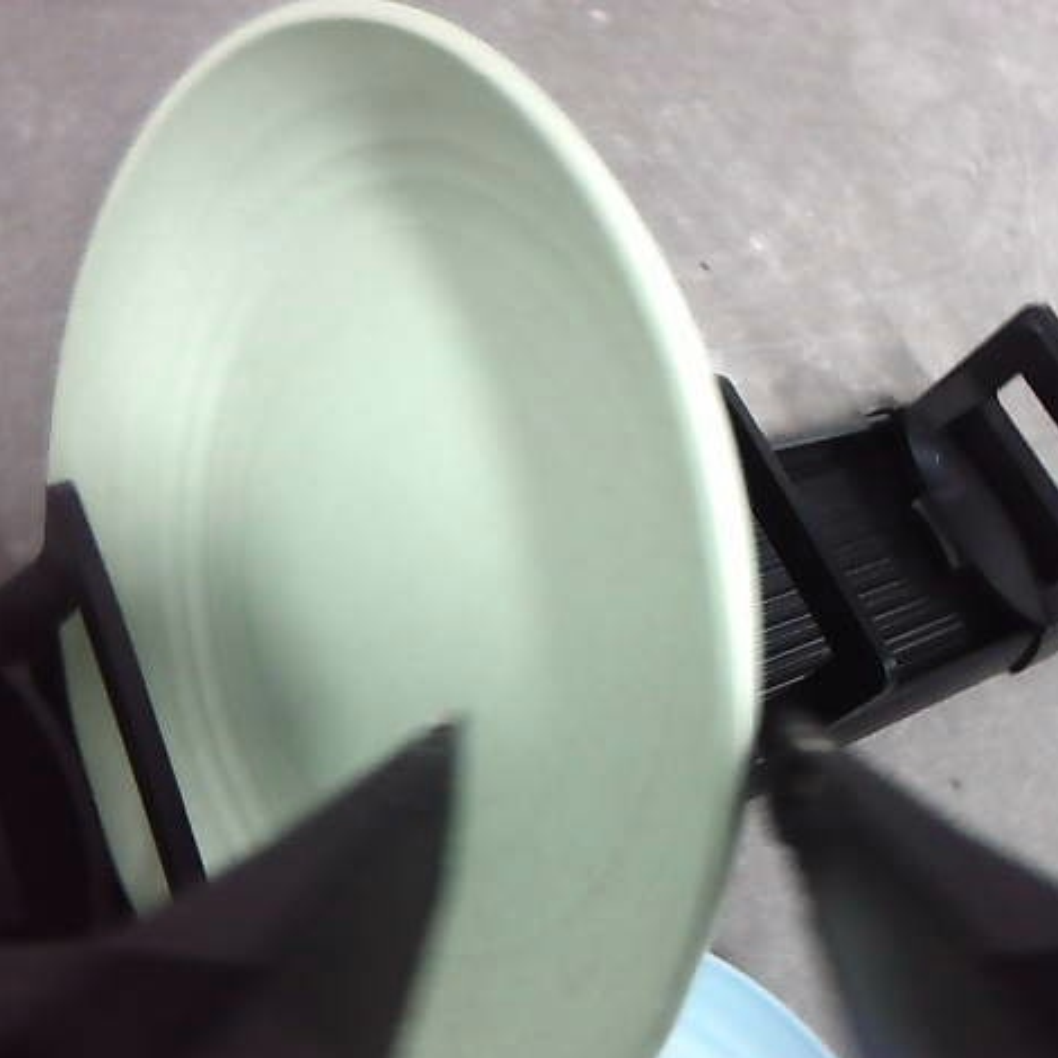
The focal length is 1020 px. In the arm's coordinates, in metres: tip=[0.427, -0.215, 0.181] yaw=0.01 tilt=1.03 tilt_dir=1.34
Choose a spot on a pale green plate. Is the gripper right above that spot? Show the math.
Pale green plate: at (392, 440)
Where the gripper would land: (499, 878)
Error right in the picture ≈ -0.032 m
Error up in the picture ≈ 0.077 m
Picture right, in the arm's axes = (cos(yaw), sin(yaw)) = (cos(0.01), sin(0.01)) = (1.000, 0.010)
Picture up, in the arm's axes = (-sin(yaw), cos(yaw)) = (-0.010, 1.000)
Move = error right * picture right + error up * picture up = -0.032 * (1.000, 0.010) + 0.077 * (-0.010, 1.000) = (-0.033, 0.077) m
New position = tip + move = (0.427, -0.215) + (-0.033, 0.077) = (0.394, -0.138) m
Distance to move = sqrt((-0.033)^2 + 0.077^2) = 0.084 m
Lined up (within 0.02 m)? 0.084 >= 0.02, so no
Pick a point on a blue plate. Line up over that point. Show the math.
Blue plate: at (737, 1034)
Where the gripper would land: (499, 878)
Error right in the picture ≈ 0.096 m
Error up in the picture ≈ -0.001 m
Picture right, in the arm's axes = (cos(yaw), sin(yaw)) = (cos(0.01), sin(0.01)) = (1.000, 0.010)
Picture up, in the arm's axes = (-sin(yaw), cos(yaw)) = (-0.010, 1.000)
Move = error right * picture right + error up * picture up = 0.096 * (1.000, 0.010) + (-0.001) * (-0.010, 1.000) = (0.096, 0.000) m
New position = tip + move = (0.427, -0.215) + (0.096, 0.000) = (0.523, -0.215) m
Distance to move = sqrt(0.096^2 + 0.000^2) = 0.096 m
Lined up before moving (within 0.02 m)? 0.096 >= 0.02, so no
